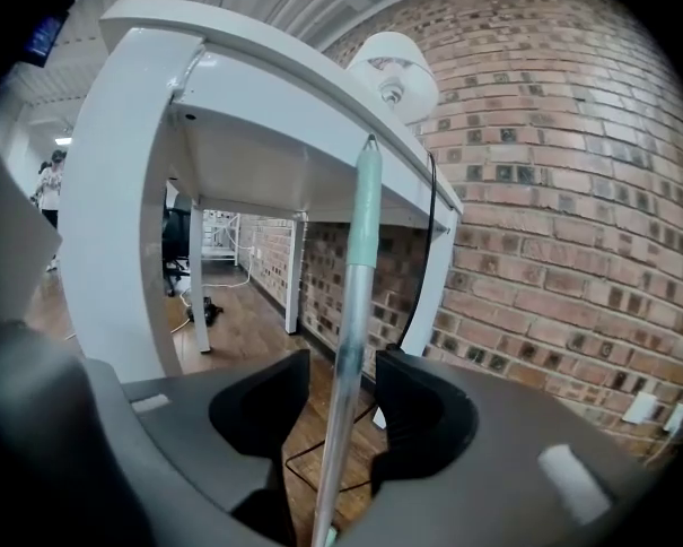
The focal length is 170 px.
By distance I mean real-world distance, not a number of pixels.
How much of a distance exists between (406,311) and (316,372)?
1.709ft

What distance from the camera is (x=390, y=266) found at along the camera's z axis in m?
0.563

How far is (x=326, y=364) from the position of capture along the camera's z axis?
0.803 meters

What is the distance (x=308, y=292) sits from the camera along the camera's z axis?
936mm

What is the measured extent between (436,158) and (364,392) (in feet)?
2.994

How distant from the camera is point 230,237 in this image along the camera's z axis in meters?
2.514

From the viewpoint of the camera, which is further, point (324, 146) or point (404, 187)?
point (404, 187)

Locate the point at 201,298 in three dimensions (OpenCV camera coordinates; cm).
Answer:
(-62.7, 11.8, 63.6)

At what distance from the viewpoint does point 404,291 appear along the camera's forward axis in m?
0.527

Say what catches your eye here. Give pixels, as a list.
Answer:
- white counter (271, 107)

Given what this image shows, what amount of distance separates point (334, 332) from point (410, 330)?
44.5 centimetres

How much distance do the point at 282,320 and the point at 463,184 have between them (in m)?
1.226

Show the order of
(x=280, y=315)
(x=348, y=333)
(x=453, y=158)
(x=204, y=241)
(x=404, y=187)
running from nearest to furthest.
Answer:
(x=348, y=333)
(x=404, y=187)
(x=453, y=158)
(x=280, y=315)
(x=204, y=241)

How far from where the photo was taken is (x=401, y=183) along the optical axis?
174mm

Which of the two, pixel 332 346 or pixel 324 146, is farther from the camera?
pixel 332 346

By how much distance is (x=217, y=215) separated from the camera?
7.108ft

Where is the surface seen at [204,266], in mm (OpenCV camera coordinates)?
(-2017, -95, 2120)

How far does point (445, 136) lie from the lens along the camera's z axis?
38.4 cm
